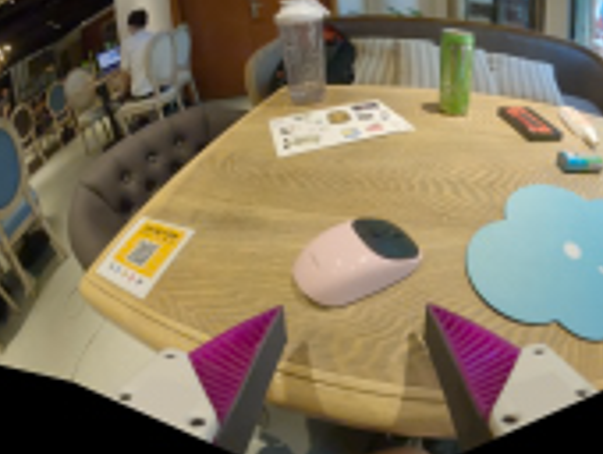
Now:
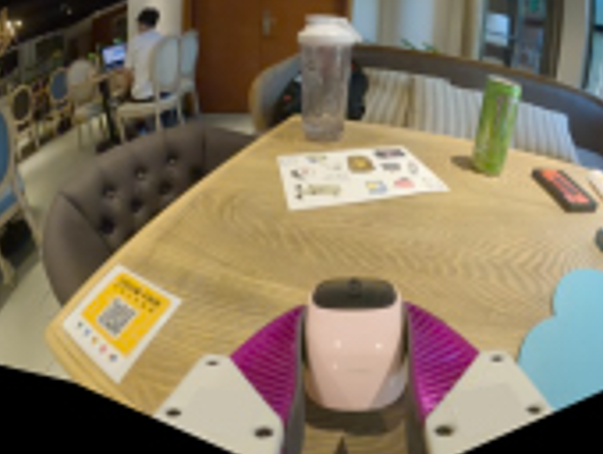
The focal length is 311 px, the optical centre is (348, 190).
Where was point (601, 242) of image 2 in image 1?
[562, 164]
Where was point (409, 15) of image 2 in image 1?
out of view
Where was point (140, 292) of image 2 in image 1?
[161, 231]
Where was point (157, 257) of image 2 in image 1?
[174, 205]
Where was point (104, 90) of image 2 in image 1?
[104, 94]
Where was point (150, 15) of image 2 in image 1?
[139, 16]
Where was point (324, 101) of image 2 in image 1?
[304, 70]
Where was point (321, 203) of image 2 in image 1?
[304, 149]
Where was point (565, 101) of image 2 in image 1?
[548, 50]
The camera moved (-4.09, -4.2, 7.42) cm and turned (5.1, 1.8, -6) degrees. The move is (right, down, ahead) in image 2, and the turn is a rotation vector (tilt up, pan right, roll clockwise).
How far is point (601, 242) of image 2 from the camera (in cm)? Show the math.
Match in image 1: (562, 164)
Lens distortion: too large to triangulate
Depth ≈ 30.1 cm
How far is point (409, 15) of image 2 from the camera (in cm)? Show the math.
Match in image 1: out of view, so can't triangulate
Depth ≈ 251.9 cm
